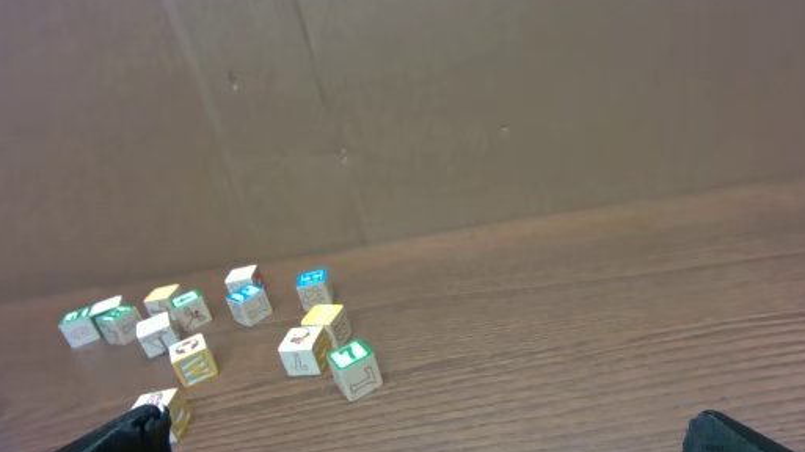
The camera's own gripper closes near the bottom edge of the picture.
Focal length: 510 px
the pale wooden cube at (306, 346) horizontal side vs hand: left
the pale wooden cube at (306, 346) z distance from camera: 16 inches
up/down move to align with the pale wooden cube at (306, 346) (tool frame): 7 inches down
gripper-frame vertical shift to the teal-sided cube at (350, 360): 6 inches down
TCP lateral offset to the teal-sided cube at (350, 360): 3 inches to the left
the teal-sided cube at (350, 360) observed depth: 15 inches
